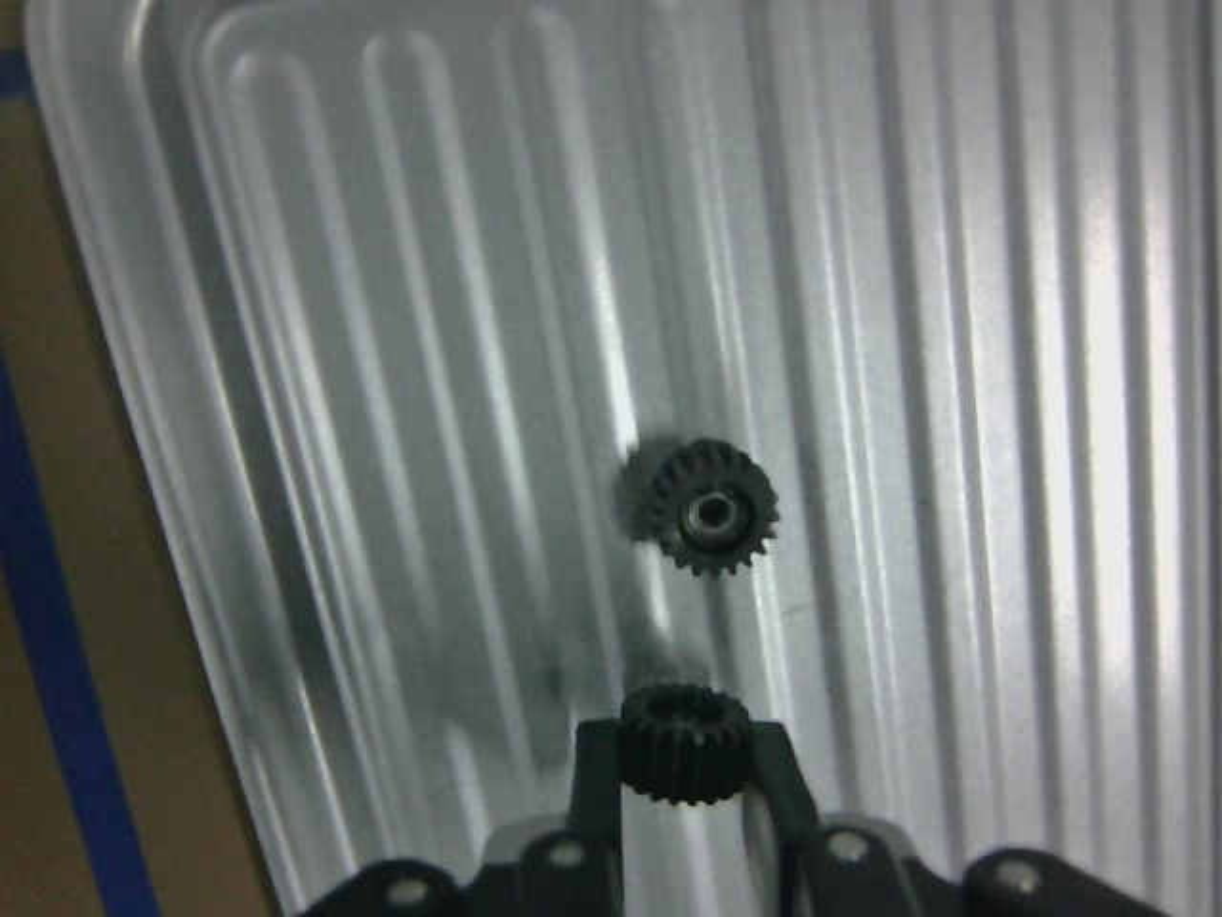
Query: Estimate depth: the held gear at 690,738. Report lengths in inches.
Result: 5.5 in
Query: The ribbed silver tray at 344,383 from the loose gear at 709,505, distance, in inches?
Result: 2.6 in
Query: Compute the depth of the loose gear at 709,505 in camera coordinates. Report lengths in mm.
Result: 151 mm
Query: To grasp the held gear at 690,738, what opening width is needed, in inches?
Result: 0.9 in
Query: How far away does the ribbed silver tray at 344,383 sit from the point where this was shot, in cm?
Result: 15.0 cm
